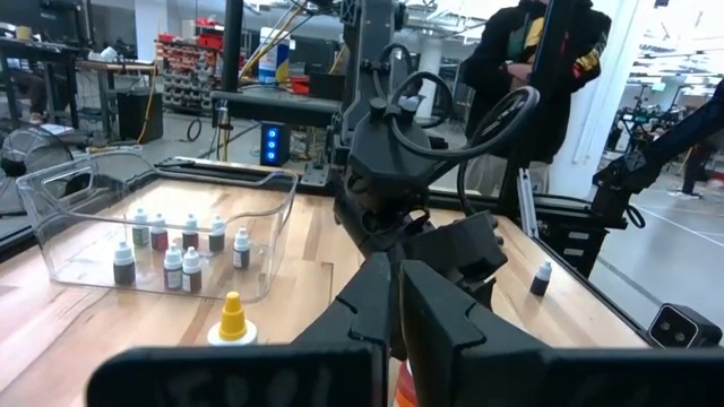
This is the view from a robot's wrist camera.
Please compare the spot at pixel column 533, row 369 and the spot at pixel column 431, row 339 and say which is nearer to the camera.
The spot at pixel column 533, row 369, it seems.
Please compare the spot at pixel column 439, row 291 and the spot at pixel column 566, row 367 and say which is nearer to the camera.
The spot at pixel column 566, row 367, it seems.
From the camera, how far is the spot at pixel column 441, row 344?
The spot at pixel column 441, row 344 sits about 0.065 metres away.
So how far is the spot at pixel column 439, row 291 from the spot at pixel column 441, row 344?
It's about 0.015 metres.
What distance is the spot at pixel column 496, row 340 from the camera at?
That's 0.059 metres.
